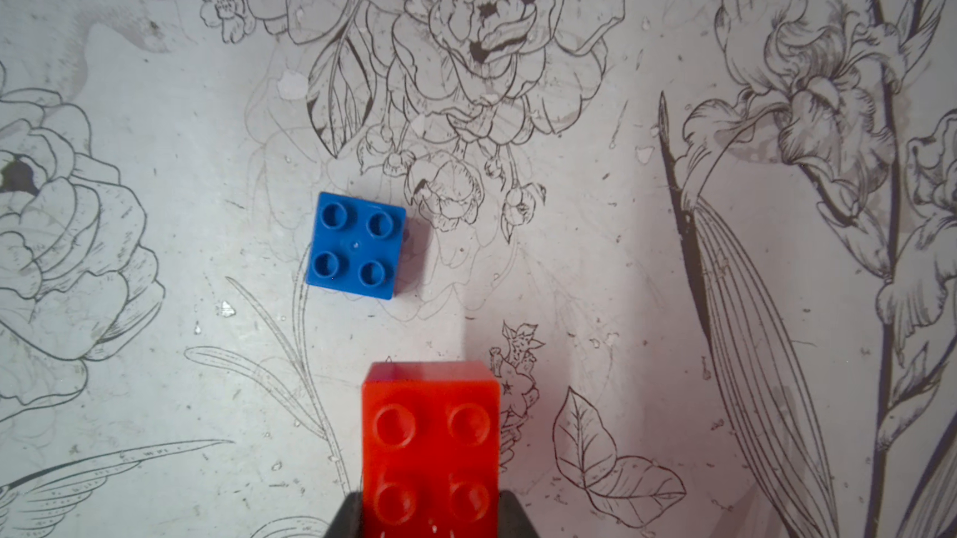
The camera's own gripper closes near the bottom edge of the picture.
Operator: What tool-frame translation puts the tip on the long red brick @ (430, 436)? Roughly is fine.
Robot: left by 1 millimetre, up by 27 millimetres and back by 2 millimetres
